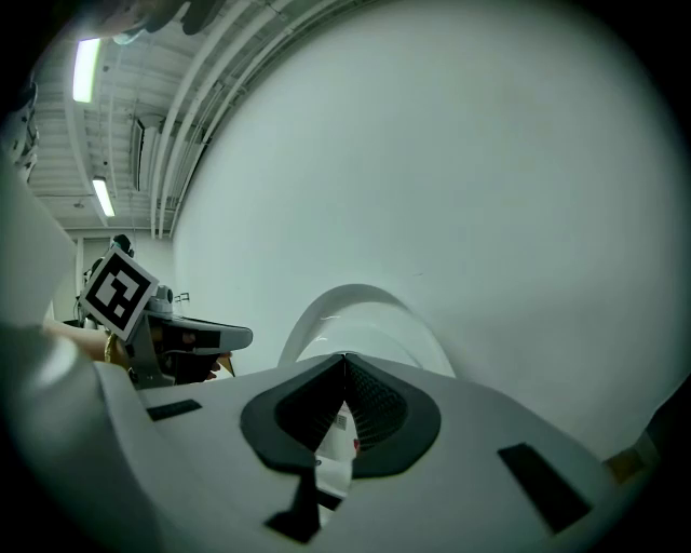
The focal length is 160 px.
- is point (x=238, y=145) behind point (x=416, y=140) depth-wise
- Yes
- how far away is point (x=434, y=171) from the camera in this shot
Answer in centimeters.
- 29.2 cm
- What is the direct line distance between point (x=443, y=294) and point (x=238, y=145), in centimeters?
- 134.6 cm
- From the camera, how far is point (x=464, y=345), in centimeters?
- 27.3 cm
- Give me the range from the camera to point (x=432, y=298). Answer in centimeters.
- 30.9 cm
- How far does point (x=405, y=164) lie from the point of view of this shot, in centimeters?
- 32.2 cm
